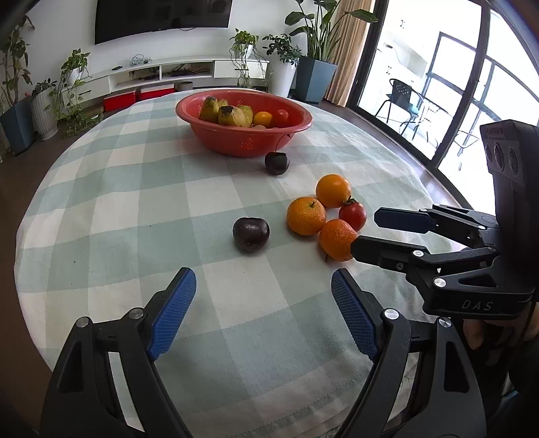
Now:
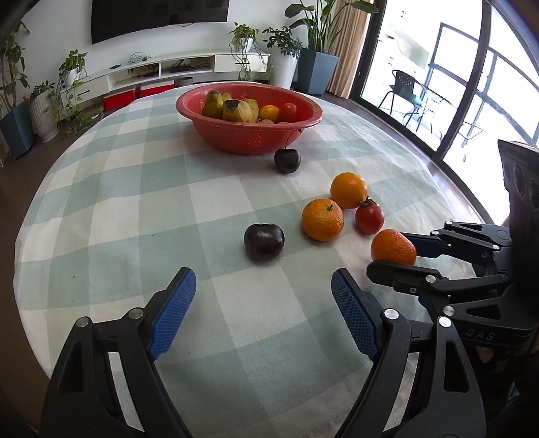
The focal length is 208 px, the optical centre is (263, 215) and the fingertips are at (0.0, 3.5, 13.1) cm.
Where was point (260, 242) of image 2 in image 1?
[247, 233]
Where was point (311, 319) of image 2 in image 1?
[293, 306]
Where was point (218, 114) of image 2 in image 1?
[214, 119]
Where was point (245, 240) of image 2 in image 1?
[233, 231]
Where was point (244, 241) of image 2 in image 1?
[233, 233]
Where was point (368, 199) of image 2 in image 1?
[350, 199]
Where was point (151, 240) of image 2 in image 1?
[149, 231]
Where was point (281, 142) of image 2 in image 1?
[271, 146]
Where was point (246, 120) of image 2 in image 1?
[239, 124]
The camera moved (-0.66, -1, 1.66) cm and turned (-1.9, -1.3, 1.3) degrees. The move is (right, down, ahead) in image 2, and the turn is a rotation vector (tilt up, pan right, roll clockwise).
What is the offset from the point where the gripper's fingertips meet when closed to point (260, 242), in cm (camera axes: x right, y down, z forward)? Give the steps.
Same point in image 1: (247, 233)
Lens distortion: small
Corrected for the turn = (247, 233) rotated by (1.9, 1.3, -1.3) degrees = (252, 226)
Parallax in y = 226 - 242 = -16 px
Pixels from centre = 226 - 215 = 11 px
Depth = (focal length × move down - pixels from centre × move ahead) / parallax = (208 × (-1) - 11 × 1.66) / (-16) = (-208 - 18.26) / (-16) = -226.26 / (-16) = 14.1 cm
Right of the camera = (x - centre x) × depth / focal length = (260 - 263) × 14.1 / 208 = -0.2 cm
Down from the camera = (y - centre y) × depth / focal length = (242 - 215) × 14.1 / 208 = 1.8 cm
From the fingertips = (right, down, depth) - fingertips = (-0.2, 1.8, 14.1) - (0.0, 3.5, 13.1) = (-0.2, -1.7, 1.0) cm
Would closing now pinch that exact spot? maybe
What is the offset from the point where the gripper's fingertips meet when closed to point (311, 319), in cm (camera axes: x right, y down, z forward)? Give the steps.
Same point in image 1: (293, 306)
Lens distortion: too large to triangulate
Estimated depth ≈ 13.3 cm
Right of the camera ≈ 3.5 cm
Down from the camera ≈ 7.4 cm
From the fingertips = (right, down, depth) - fingertips = (3.5, 7.4, 13.3) - (0.0, 3.5, 13.1) = (3.5, 3.9, 0.2) cm
Would closing now pinch that exact spot? no
